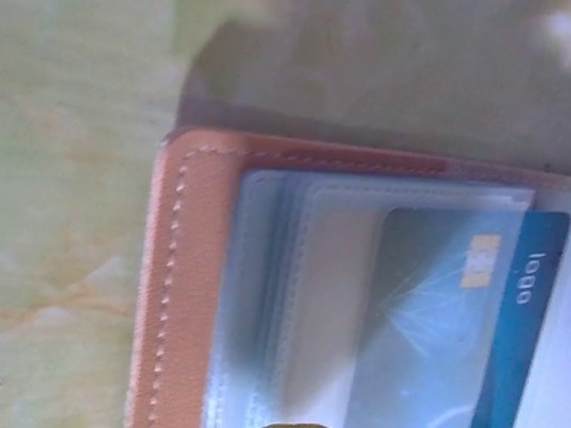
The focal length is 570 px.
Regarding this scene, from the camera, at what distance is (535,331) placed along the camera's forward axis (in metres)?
0.126

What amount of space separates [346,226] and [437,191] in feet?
0.063

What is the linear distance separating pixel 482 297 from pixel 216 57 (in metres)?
0.069

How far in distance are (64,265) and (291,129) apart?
0.138 feet

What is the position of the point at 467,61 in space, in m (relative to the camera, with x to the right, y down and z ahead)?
(0.036, -0.030, 0.113)

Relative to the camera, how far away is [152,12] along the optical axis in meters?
0.080

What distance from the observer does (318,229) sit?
0.296ft

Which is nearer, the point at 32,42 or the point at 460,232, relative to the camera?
the point at 32,42

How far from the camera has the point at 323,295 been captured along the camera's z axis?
0.094 meters

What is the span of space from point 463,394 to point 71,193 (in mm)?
88

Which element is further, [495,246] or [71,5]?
[495,246]

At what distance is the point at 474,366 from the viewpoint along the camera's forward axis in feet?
0.385

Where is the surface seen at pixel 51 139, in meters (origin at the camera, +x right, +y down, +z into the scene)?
(-0.032, -0.010, 0.078)

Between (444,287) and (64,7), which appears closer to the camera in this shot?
(64,7)

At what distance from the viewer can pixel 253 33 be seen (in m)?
0.089

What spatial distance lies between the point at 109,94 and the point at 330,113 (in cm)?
3.8

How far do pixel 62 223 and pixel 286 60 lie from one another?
0.141ft

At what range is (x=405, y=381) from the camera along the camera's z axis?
0.108 meters

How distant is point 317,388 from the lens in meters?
0.099

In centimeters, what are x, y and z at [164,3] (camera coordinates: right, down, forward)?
(-1.7, -2.9, 8.1)

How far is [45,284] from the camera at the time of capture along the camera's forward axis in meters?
0.082
